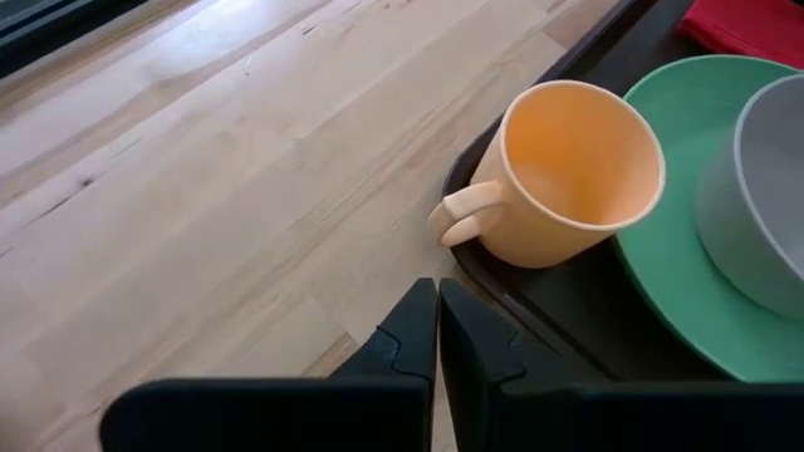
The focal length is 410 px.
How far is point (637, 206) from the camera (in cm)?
20.7
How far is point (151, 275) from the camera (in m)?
0.251
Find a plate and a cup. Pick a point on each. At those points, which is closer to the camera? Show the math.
Plate: at (694, 93), depth ≈ 31.7 cm
Cup: at (568, 180), depth ≈ 27.4 cm
Depths: 27.4 < 31.7
Answer: cup
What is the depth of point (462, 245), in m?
0.266
